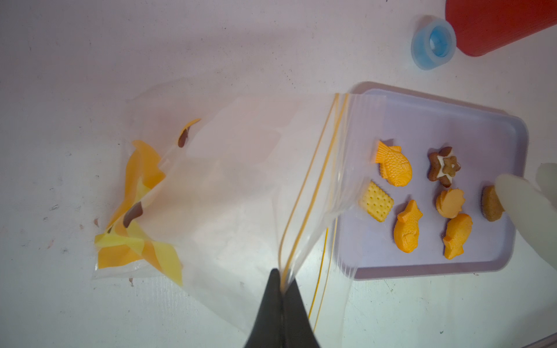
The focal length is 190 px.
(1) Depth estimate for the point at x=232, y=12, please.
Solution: about 0.203m
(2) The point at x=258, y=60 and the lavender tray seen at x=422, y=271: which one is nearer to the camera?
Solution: the point at x=258, y=60
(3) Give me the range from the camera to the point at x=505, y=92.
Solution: about 0.302m
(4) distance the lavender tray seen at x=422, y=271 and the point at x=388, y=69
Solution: about 0.266m
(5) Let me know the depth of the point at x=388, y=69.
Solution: about 0.251m
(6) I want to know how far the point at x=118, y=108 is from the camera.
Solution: about 0.184m
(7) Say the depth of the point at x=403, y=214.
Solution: about 0.260m
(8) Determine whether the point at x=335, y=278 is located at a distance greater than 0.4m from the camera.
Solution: no
